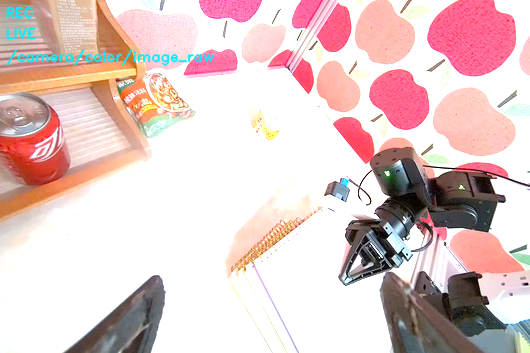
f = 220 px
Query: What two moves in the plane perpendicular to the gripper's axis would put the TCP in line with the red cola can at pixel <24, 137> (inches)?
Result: left 9.8 inches, then up 0.2 inches
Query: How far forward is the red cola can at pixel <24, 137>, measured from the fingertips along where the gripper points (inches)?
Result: about 5.8 inches
